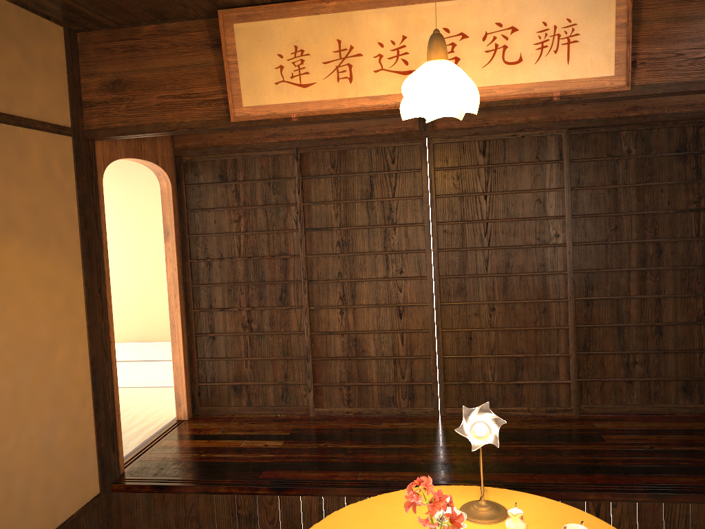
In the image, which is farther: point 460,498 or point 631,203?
point 631,203

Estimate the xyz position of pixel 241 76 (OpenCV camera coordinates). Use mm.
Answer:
(-591, -903, 3241)

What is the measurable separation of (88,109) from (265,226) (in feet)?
5.08

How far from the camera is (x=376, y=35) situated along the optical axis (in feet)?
10.2

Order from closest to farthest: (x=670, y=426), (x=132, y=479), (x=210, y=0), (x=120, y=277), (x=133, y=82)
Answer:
(x=210, y=0), (x=133, y=82), (x=132, y=479), (x=670, y=426), (x=120, y=277)

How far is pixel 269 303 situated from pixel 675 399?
9.70 feet

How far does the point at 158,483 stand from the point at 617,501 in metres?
2.52

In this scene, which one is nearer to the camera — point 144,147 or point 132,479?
point 132,479

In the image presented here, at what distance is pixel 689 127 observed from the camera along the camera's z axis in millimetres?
4099

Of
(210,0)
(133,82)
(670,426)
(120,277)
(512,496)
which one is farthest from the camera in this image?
(120,277)

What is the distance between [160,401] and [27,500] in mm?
2282

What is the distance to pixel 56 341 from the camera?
314 centimetres

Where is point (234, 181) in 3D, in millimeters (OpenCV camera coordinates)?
(-888, -491, 4592)

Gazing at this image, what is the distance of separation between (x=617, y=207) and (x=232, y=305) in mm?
2877

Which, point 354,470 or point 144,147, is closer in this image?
point 354,470

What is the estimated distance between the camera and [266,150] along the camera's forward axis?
4.54 metres

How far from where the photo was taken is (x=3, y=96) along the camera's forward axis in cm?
284

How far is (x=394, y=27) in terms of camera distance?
3.07m

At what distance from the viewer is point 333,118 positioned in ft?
10.6

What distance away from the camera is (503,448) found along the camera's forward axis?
12.4 feet

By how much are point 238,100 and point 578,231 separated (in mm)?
2489

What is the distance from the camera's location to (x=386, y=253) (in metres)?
4.40

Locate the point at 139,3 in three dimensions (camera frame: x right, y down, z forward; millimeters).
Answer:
(-1066, -1218, 3052)
